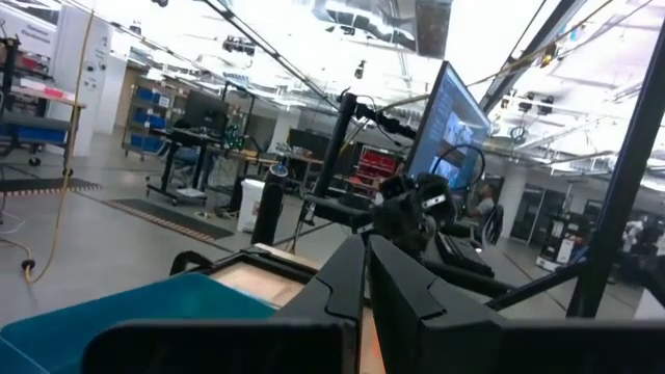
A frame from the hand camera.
Is the blue bin at pixel column 49, row 337 leftward or rightward of the gripper?
A. right B. left
B
What's the approach distance from the fingertips to the blue bin at pixel column 49, row 337?
A. 4.5 inches B. 7.1 inches
B
